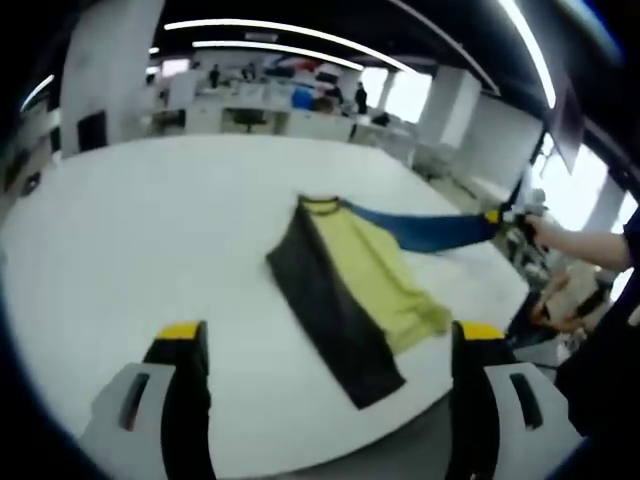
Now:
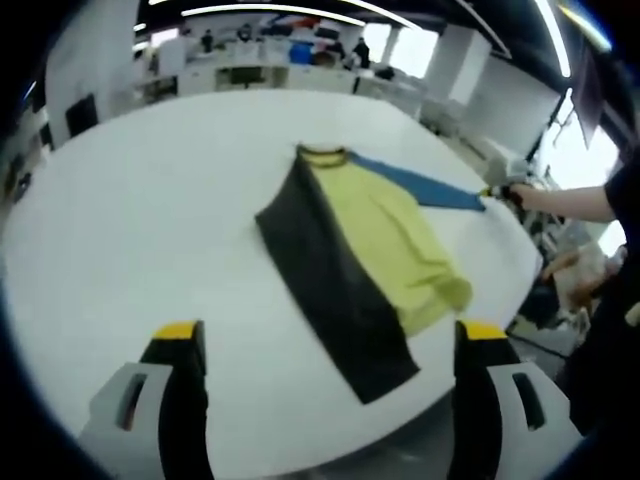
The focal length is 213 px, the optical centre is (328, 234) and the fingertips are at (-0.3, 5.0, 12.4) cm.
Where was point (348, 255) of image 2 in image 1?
[342, 287]
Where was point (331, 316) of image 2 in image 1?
[329, 337]
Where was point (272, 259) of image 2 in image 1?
[279, 291]
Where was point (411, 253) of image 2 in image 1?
[395, 286]
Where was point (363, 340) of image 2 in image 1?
[356, 356]
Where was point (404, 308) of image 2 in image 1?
[390, 331]
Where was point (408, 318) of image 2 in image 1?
[394, 339]
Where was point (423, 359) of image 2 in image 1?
[408, 372]
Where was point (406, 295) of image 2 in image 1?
[392, 320]
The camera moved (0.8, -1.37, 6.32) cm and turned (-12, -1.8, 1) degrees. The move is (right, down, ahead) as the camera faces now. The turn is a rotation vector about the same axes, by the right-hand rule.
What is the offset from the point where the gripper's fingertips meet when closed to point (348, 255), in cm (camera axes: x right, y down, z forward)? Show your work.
Same point in image 1: (342, 287)
Lens distortion: too large to triangulate
Depth by eye ~ 30.1 cm
Right of the camera = (x - centre x) * depth / focal length = (348 - 328) * 30.1 / 213 = 2.8 cm
Down from the camera = (y - centre y) * depth / focal length = (255 - 234) * 30.1 / 213 = 3.0 cm
From the fingertips = (right, down, depth) - fingertips = (2.8, 3.0, 30.1) - (-0.3, 5.0, 12.4) = (3.1, -2.0, 17.7) cm
Would the fingertips close on that exact spot? no
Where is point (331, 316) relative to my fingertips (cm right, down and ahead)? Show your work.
Same point in image 1: (329, 337)
Lens distortion: too large to triangulate
Depth by eye ~ 23.8 cm
Right of the camera ~ 0.4 cm
Down from the camera ~ 9.7 cm
From the fingertips = (right, down, depth) - fingertips = (0.4, 9.7, 23.8) - (-0.3, 5.0, 12.4) = (0.7, 4.7, 11.4) cm
Would the fingertips close on that exact spot? no
